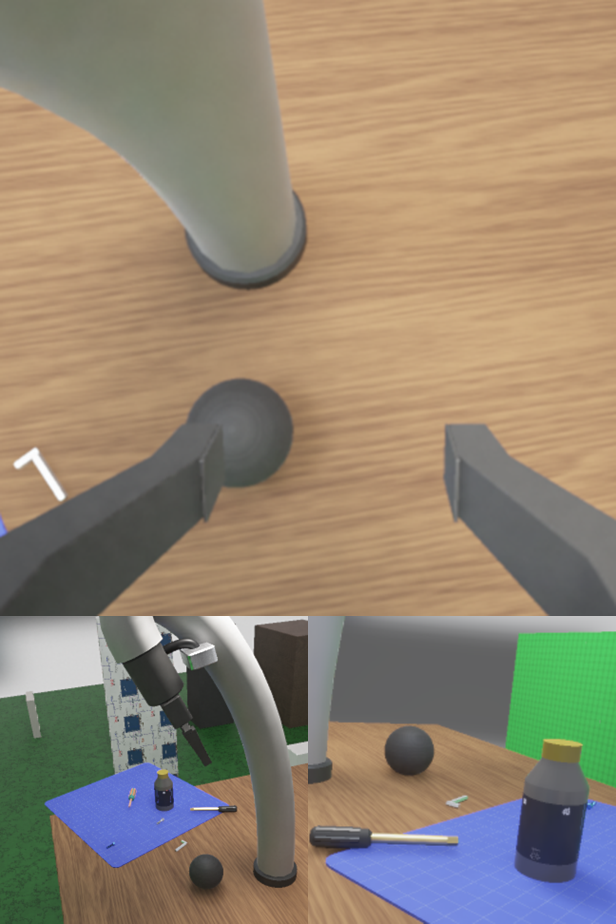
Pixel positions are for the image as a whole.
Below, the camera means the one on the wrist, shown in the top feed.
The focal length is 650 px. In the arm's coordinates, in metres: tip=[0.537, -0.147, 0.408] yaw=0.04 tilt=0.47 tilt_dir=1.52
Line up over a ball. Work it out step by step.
Ball: pixel (247, 428)
Spot straight below the gripper: (332, 459)
Error right in the image ≈ -0.052 m
Error up in the image ≈ 0.018 m
Image right, in the arm's axes = (cos(yaw), sin(yaw)) = (cos(0.04), sin(0.04)) = (0.999, 0.040)
Image up, in the arm's axes = (-sin(yaw), cos(yaw)) = (-0.040, 0.999)
Move = error right × image right + error up × image up = -0.052 × (0.999, 0.040) + 0.018 × (-0.040, 0.999) = (-0.053, 0.016) m
New position = tip + move = (0.537, -0.147) + (-0.053, 0.016) = (0.484, -0.131) m
Length of the move = √((-0.053)² + 0.016²) = 0.055 m
Already lined up (within 0.02 m)? 0.055 ≥ 0.02, so no
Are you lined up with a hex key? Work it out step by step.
Hex key: pixel (43, 470)
Spot straight below the gripper: (332, 459)
Error right in the image ≈ -0.198 m
Error up in the image ≈ -0.007 m
Image right, in the arm's axes = (cos(yaw), sin(yaw)) = (cos(0.04), sin(0.04)) = (0.999, 0.040)
Image up, in the arm's axes = (-sin(yaw), cos(yaw)) = (-0.040, 0.999)
Move = error right × image right + error up × image up = -0.198 × (0.999, 0.040) + (-0.007) × (-0.040, 0.999) = (-0.198, -0.015) m
New position = tip + move = (0.537, -0.147) + (-0.198, -0.015) = (0.339, -0.162) m
Length of the move = √((-0.198)² + (-0.015)²) = 0.199 m
Lined up (within 0.02 m)? 0.199 ≥ 0.02, so no
